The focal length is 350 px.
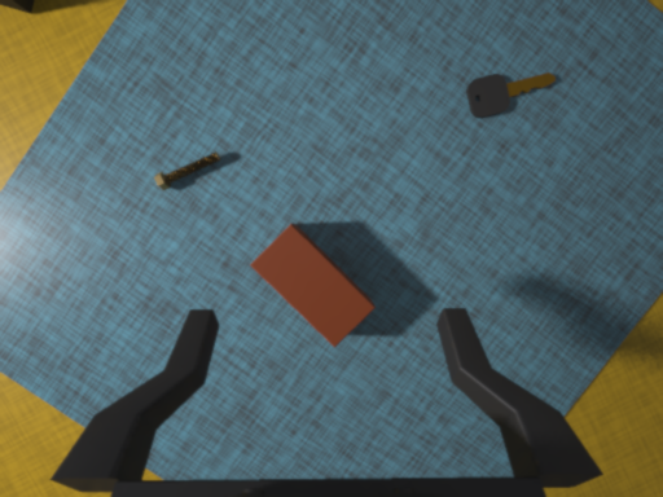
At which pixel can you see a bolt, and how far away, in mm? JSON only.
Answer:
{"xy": [184, 171], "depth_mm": 205}

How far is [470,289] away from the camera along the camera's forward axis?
8.63 inches

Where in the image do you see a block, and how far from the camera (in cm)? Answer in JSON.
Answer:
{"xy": [314, 285], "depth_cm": 19.4}

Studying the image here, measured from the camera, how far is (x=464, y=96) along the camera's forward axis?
21.1 centimetres

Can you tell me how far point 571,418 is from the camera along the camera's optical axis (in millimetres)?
228

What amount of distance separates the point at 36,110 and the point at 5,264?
3.81 inches

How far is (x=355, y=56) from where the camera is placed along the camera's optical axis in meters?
0.209

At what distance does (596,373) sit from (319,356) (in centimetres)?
18.0

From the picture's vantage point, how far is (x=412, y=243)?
8.54 inches

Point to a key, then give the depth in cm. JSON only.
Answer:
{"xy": [500, 92], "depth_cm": 20.8}

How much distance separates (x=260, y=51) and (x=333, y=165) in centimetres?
8.0

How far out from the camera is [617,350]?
225mm

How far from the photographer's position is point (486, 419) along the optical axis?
22.5cm

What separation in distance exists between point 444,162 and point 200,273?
16.7 cm

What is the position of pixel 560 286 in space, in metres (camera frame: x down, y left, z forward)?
(0.024, -0.145, 0.220)

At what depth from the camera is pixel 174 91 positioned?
209mm

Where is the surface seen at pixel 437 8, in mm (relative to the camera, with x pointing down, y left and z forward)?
(-144, -63, 208)
